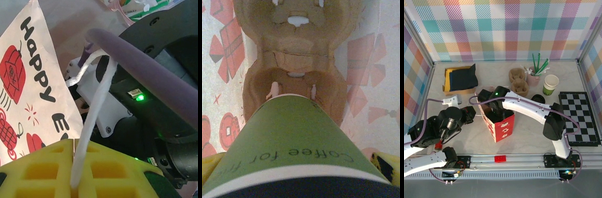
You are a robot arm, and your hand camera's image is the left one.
side offset the bag near (19, 81): left: 5 cm
